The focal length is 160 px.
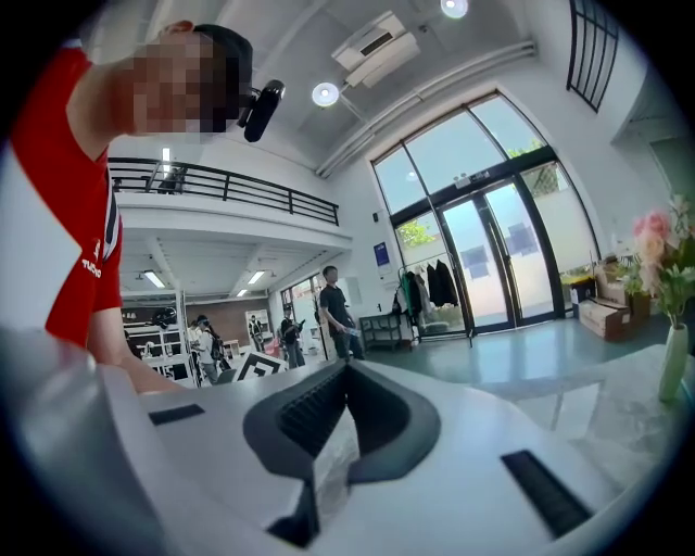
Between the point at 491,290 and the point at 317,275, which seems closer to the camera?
the point at 491,290

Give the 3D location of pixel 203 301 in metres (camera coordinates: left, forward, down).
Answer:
(5.118, 4.576, 0.819)

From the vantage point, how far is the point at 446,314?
8.927ft

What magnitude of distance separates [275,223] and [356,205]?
6.335 feet

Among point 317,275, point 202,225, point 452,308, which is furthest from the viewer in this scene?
point 317,275

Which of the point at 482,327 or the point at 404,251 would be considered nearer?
the point at 482,327

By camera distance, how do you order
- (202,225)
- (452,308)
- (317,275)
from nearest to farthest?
(202,225) → (452,308) → (317,275)

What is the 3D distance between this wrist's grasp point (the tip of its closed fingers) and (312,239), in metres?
3.094

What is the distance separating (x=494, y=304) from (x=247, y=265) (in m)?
5.019

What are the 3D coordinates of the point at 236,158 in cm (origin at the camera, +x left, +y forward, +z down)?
(236.4, 253.9, -250.2)

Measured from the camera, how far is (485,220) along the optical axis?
2.205 metres

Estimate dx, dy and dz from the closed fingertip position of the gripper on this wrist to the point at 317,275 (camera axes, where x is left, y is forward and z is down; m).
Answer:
(0.915, 4.521, -0.130)

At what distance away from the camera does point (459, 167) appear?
238.1cm

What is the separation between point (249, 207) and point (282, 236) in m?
0.714

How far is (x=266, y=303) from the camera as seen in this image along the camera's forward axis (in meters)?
5.761

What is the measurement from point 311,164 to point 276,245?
2.474 metres

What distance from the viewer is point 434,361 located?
6.251 feet

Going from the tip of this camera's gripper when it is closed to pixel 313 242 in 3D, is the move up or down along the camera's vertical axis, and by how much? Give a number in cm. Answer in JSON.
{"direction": "up", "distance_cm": 72.3}

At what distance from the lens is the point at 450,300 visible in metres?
2.224

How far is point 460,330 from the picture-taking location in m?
2.525

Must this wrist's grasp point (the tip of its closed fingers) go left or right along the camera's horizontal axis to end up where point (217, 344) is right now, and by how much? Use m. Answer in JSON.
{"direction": "left", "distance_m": 1.995}

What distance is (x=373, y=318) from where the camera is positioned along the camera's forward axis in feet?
10.135

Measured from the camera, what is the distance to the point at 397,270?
2.982 meters

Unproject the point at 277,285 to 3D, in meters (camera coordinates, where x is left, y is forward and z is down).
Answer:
(2.474, 5.317, 0.242)

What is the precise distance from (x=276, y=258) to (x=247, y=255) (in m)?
0.740

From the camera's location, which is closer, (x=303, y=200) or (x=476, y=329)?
(x=476, y=329)

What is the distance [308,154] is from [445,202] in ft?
11.963
